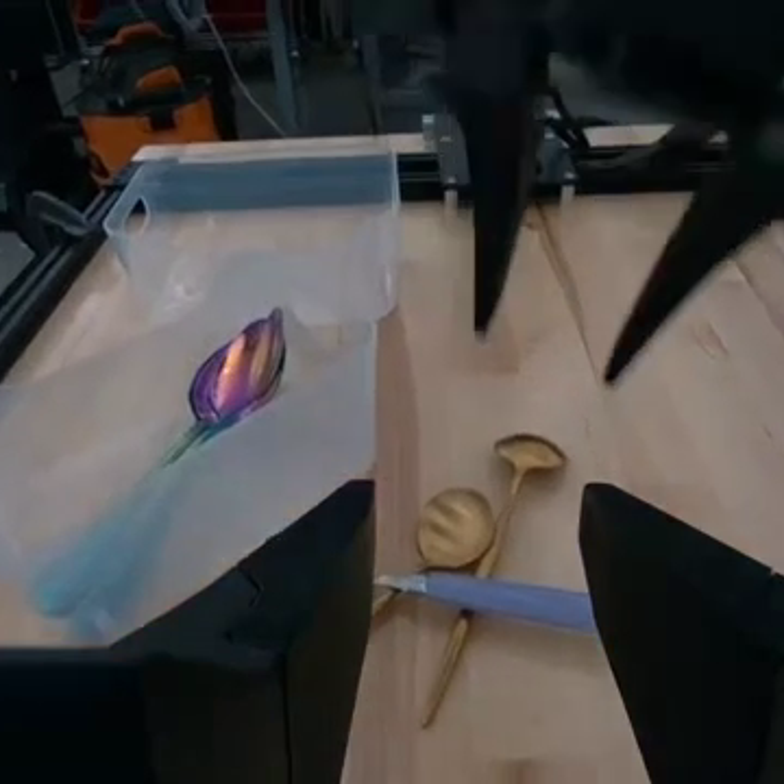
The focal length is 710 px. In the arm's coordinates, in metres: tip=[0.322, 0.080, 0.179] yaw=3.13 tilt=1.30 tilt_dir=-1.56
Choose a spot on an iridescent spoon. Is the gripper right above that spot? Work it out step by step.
Iridescent spoon: at (231, 375)
Spot straight below the gripper: below the image
Error right in the image ≈ -0.134 m
Error up in the image ≈ 0.263 m
Image right, in the arm's axes = (cos(yaw), sin(yaw)) = (cos(3.13), sin(3.13)) = (-1.000, 0.012)
Image up, in the arm's axes = (-sin(yaw), cos(yaw)) = (-0.012, -1.000)
Move = error right × image right + error up × image up = -0.134 × (-1.000, 0.012) + 0.263 × (-0.012, -1.000) = (0.131, -0.265) m
New position = tip + move = (0.322, 0.080) + (0.131, -0.265) = (0.453, -0.185) m
Distance to move = √(0.131² + (-0.265)²) = 0.296 m
Lined up (within 0.02 m)? 0.296 ≥ 0.02, so no
